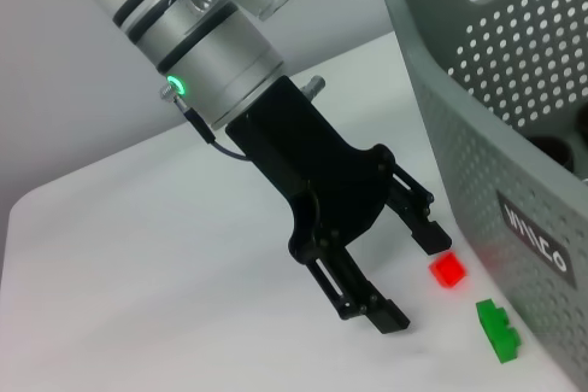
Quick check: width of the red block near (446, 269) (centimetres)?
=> 1.8 centimetres.
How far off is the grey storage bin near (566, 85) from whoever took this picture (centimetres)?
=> 49.8 centimetres.
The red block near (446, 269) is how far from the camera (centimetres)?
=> 44.7 centimetres.
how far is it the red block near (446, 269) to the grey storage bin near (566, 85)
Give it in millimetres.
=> 155 millimetres.
